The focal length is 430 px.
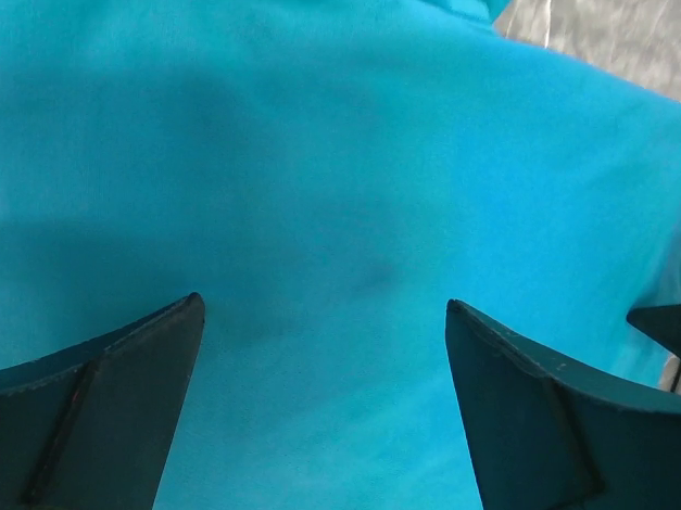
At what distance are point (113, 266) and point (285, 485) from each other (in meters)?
0.129

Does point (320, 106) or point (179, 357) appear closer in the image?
point (179, 357)

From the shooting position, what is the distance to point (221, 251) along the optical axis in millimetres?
151

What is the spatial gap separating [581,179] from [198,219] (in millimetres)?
228

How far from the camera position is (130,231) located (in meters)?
0.134

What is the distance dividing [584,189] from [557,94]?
2.71 inches

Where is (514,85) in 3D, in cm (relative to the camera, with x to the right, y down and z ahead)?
(8.4, -8.2, 20.5)

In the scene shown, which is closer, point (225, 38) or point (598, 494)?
point (598, 494)

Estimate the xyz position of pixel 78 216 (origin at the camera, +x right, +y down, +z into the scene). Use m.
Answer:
(-0.078, -0.012, 0.126)

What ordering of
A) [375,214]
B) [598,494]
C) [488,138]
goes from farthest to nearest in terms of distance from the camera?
[488,138] → [375,214] → [598,494]

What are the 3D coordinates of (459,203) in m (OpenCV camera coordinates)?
(0.058, -0.025, 0.207)

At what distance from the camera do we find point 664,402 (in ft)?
0.206

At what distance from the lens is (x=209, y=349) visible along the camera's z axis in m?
0.159

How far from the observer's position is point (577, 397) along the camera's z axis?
6.7 cm

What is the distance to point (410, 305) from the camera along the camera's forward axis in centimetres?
20.6

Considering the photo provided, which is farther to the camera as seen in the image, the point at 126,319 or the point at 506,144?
the point at 506,144

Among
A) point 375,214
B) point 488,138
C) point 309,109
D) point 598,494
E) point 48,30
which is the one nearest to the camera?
point 598,494

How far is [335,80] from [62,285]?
115mm

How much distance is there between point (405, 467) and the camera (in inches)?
9.37

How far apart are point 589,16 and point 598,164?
0.084 metres

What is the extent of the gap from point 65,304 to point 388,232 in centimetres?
12.4

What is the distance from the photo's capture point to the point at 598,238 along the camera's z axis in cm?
28.7

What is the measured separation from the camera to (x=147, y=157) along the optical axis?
13.1 cm
